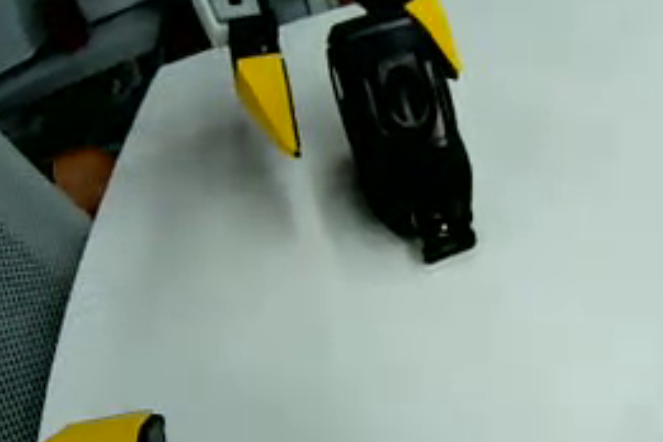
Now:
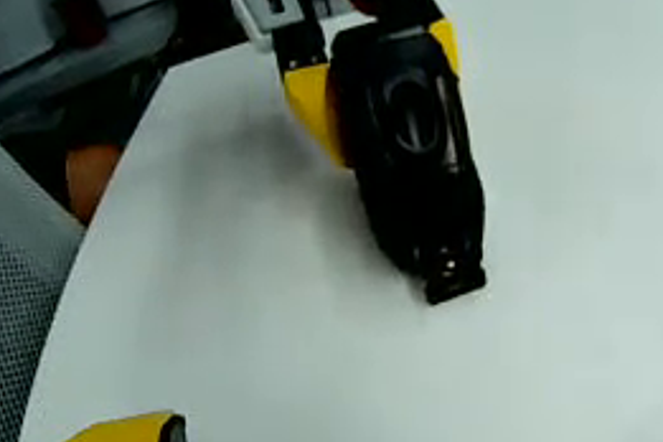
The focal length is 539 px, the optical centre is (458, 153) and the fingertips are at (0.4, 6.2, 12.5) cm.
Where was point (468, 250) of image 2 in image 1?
[460, 215]
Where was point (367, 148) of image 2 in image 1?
[365, 125]
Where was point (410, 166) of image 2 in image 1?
[402, 140]
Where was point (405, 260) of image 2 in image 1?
[401, 226]
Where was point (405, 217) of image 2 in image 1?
[402, 187]
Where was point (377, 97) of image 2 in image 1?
[373, 80]
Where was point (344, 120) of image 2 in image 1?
[345, 101]
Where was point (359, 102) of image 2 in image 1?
[358, 85]
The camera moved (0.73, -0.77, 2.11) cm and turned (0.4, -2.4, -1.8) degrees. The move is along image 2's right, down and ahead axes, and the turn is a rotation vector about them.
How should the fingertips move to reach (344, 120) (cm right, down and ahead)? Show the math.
In image 1: (345, 101)
Lens distortion: small
Corrected for the turn = (345, 101) rotated by (-0.4, 2.4, 1.8) degrees = (370, 102)
Shift in x = 370 - 344 = 26 px
Pixels from centre = 370 - 458 = -88 px
Depth = (focal length * move right - pixels from centre * move ahead) / shift = (539 * 0.73 - (-88) * 2.11) / 26 = (393.47 - (-185.68)) / 26 = 579.15 / 26 = 22.3 cm
Right of the camera = (x - centre x) * depth / focal length = (344 - 458) * 22.3 / 539 = -4.7 cm
Down from the camera = (y - centre y) * depth / focal length = (120 - 153) * 22.3 / 539 = -1.4 cm
Offset = (right, down, depth) - fingertips = (-4.7, -1.4, 22.3) - (0.4, 6.2, 12.5) = (-5.1, -7.6, 9.8) cm
Between the fingers? no
